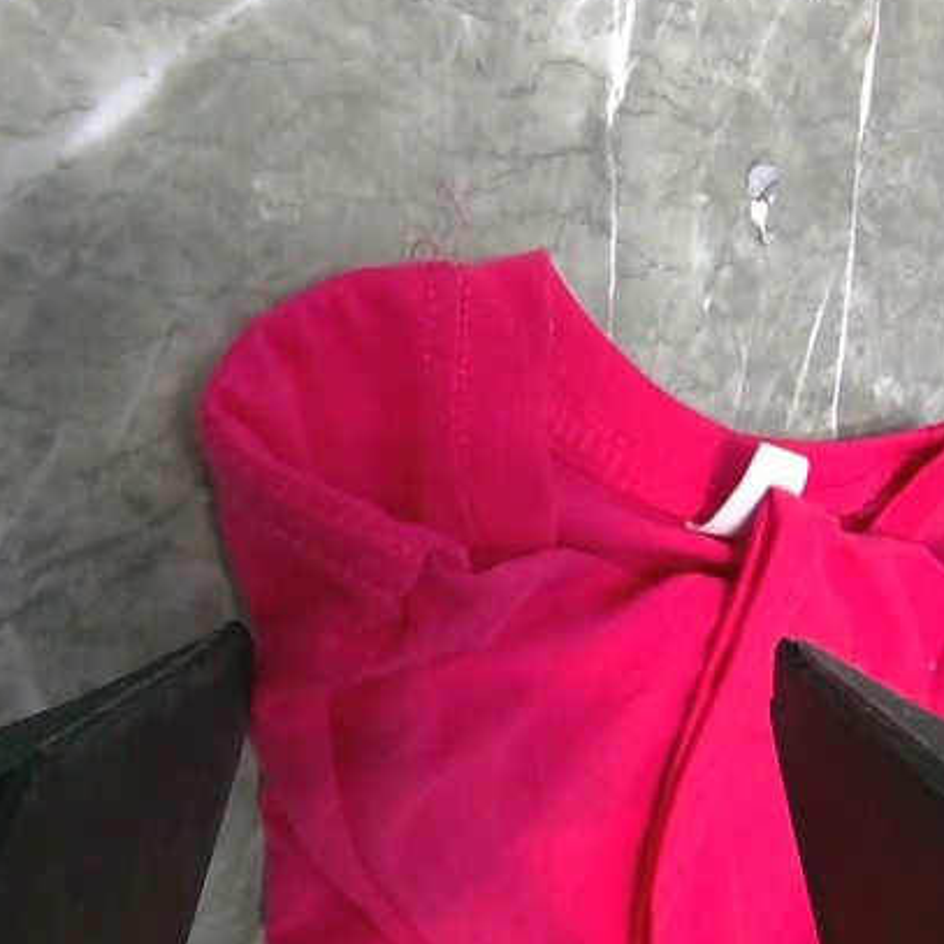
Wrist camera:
Q: Say whether the white label appears up or down from the t-shirt located at <534, 889> in the image.
A: Up.
Q: Seen in the photo, is the t-shirt located at <534, 889> positioned left or right of the white label?
A: Left.
